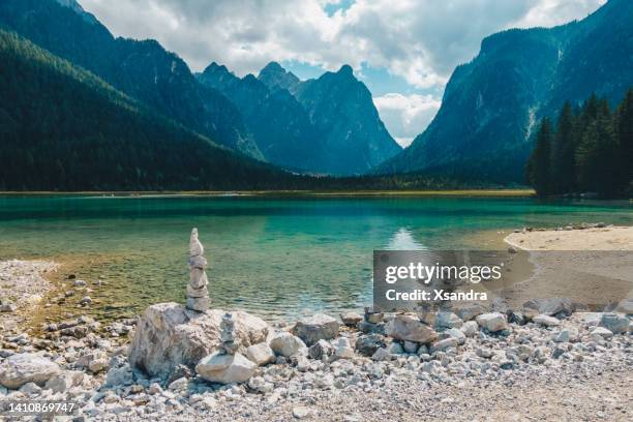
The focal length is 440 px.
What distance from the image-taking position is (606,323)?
13.5 metres

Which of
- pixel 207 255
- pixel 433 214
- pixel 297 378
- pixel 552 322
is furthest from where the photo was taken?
pixel 433 214

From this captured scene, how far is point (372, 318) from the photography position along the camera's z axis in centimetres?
1602

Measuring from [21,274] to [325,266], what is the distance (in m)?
18.8

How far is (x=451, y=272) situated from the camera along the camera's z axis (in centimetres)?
2673

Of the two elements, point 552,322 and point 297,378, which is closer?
point 297,378

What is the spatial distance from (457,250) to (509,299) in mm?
16225

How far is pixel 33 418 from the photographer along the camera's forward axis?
9.42m

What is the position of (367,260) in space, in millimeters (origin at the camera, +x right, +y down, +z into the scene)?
(3775, 3623, 32750)

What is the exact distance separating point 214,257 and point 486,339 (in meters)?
25.4

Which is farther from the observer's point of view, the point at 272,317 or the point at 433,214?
the point at 433,214

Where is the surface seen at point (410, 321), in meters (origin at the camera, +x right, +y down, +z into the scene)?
(2.80, 3.30, 13.30)

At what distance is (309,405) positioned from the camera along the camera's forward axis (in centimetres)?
968

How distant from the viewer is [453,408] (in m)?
9.23

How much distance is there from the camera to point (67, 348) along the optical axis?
1465cm

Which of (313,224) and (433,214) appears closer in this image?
(313,224)

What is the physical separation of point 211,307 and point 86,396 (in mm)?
9817

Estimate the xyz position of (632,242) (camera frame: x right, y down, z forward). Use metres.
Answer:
(22.85, 2.28, 32.12)

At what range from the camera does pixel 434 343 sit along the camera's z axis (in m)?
12.8

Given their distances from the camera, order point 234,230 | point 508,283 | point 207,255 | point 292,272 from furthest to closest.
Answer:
point 234,230, point 207,255, point 292,272, point 508,283

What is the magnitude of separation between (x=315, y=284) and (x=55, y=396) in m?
15.5

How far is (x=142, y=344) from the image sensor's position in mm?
12359

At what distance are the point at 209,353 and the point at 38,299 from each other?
46.2 feet
